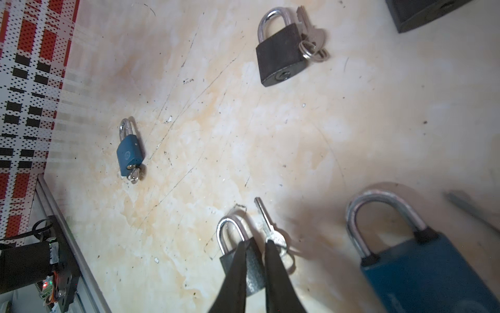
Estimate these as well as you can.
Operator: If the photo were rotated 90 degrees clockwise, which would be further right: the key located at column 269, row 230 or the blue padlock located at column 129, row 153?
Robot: the blue padlock
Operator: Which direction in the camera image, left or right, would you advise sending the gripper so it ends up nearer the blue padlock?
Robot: left
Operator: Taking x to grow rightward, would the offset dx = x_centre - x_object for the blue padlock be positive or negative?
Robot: positive
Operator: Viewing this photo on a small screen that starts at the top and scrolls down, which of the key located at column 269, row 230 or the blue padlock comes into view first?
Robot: the blue padlock
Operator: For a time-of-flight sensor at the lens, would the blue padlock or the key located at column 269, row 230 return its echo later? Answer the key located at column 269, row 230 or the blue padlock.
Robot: the blue padlock
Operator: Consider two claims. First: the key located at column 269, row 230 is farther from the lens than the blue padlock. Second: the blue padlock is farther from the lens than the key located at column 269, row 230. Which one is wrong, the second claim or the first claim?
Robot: the first claim
